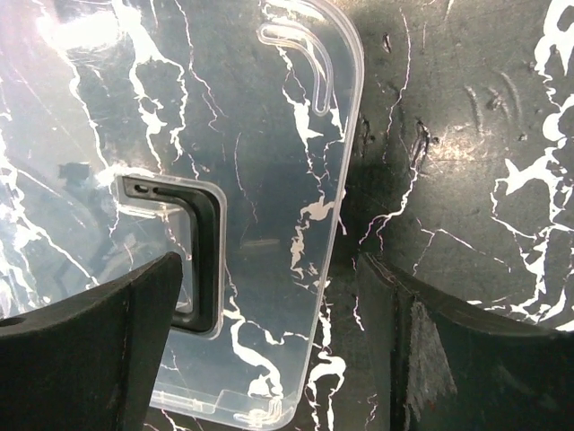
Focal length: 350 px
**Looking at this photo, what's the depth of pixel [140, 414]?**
Around 10.4 cm

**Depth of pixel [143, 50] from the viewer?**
Around 13.7 cm

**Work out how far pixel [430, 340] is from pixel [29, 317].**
Around 8.9 cm

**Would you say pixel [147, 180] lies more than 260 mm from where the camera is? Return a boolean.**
False

